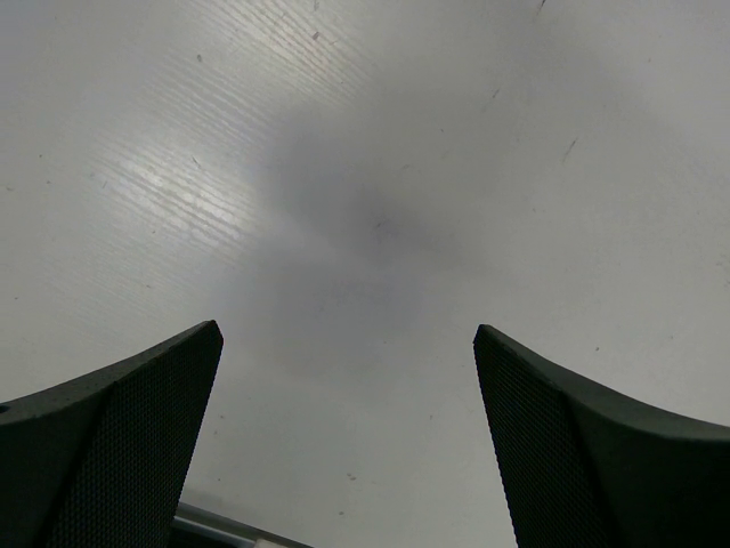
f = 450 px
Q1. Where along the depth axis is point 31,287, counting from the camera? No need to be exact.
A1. 28 cm

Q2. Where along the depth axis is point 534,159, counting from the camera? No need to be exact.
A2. 29 cm

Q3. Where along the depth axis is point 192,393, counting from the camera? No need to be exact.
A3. 13 cm

